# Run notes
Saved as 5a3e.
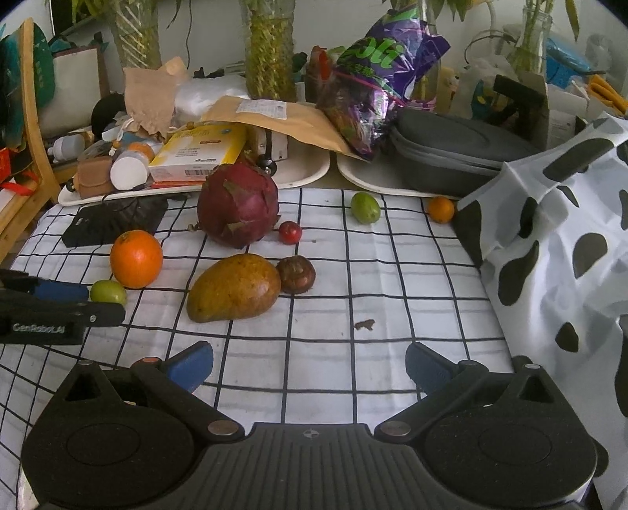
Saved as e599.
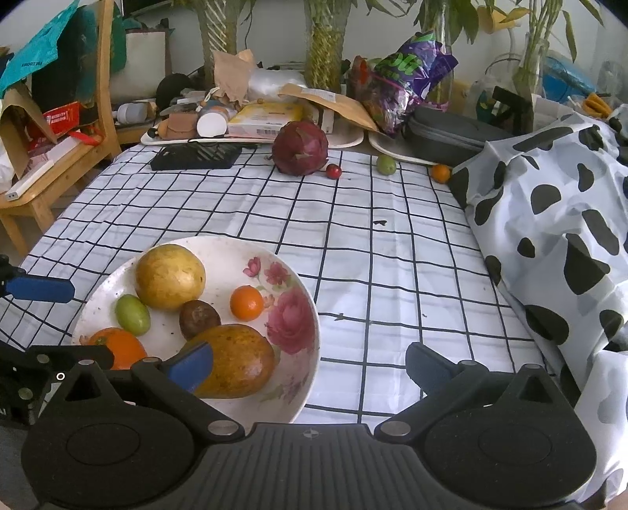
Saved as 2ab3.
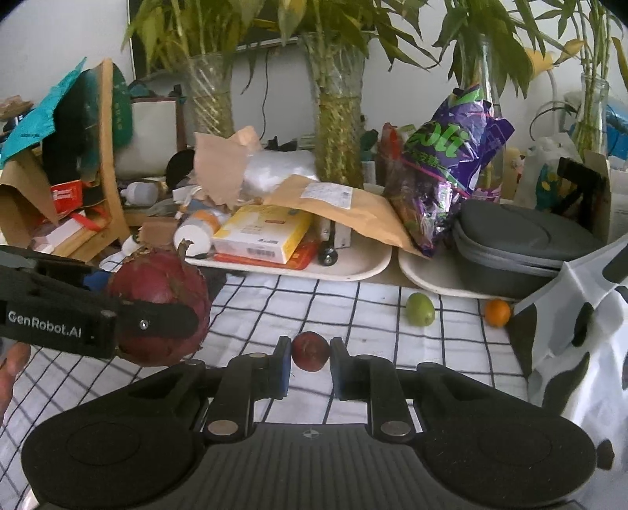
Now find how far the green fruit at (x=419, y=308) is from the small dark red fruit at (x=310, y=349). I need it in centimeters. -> 17.2
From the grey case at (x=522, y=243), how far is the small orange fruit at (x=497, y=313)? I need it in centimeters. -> 7.4
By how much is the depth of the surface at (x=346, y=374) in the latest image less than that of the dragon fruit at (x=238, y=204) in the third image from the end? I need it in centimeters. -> 13.2
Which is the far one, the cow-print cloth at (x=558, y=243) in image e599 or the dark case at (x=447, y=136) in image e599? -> dark case
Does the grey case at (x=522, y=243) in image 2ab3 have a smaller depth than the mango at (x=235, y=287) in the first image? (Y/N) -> N
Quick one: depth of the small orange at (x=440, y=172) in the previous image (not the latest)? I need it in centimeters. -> 38.6
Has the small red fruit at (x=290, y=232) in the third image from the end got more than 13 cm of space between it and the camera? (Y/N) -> Y
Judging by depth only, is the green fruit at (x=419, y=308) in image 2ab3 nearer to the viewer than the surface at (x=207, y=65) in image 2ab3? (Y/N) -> Y
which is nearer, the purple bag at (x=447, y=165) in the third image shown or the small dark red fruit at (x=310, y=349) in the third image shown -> small dark red fruit
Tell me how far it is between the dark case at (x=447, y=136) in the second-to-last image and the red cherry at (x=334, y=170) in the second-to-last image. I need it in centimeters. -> 18.2
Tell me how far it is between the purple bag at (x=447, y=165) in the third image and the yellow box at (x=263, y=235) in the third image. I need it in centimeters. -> 24.1
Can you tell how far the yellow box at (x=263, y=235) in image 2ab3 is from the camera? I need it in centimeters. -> 36.8
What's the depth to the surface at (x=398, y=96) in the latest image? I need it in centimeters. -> 74.8
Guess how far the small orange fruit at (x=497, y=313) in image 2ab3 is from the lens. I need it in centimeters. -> 25.0
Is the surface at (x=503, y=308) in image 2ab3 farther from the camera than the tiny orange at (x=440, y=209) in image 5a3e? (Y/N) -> N
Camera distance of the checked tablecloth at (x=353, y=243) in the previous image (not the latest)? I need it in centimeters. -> 29.9
